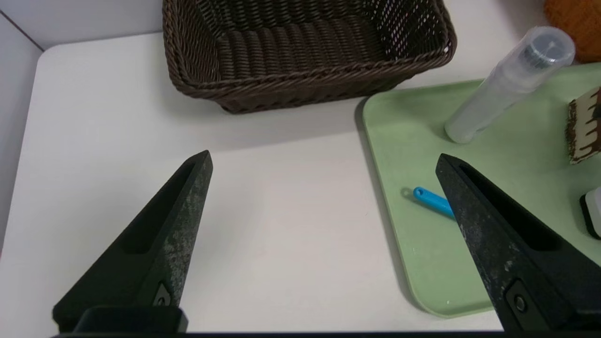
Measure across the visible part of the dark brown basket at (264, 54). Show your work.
Actual size ≈ 29.1 cm
Opposite edges: (166, 56), (452, 56)
Apparent size = 452 - 166 = 286 px
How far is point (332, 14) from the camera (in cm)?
43.7
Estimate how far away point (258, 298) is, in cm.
31.2
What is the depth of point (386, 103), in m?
0.399
